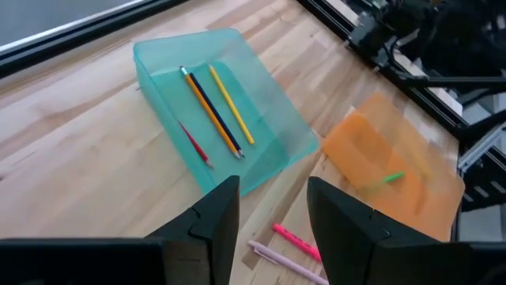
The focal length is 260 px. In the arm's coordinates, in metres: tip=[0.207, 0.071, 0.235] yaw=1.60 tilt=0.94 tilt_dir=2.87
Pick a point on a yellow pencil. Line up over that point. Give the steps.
Yellow pencil: pixel (211, 68)
Where the gripper would land: (185, 257)
Offset right in the image: about 0.002 m
Offset up in the image: about 0.317 m
Image right, in the arm's axes = (cos(yaw), sin(yaw)) = (cos(1.60), sin(1.60)) = (-0.029, 1.000)
Image up, in the arm's axes = (-sin(yaw), cos(yaw)) = (-1.000, -0.029)
Move = offset right * image right + offset up * image up = 0.002 * (-0.029, 1.000) + 0.317 * (-1.000, -0.029) = (-0.317, -0.007) m
New position = tip + move = (0.207, 0.071) + (-0.317, -0.007) = (-0.110, 0.064) m
Distance to move = sqrt((-0.317)^2 + (-0.007)^2) = 0.317 m
Already lined up (within 0.02 m)? 0.317 >= 0.02, so no
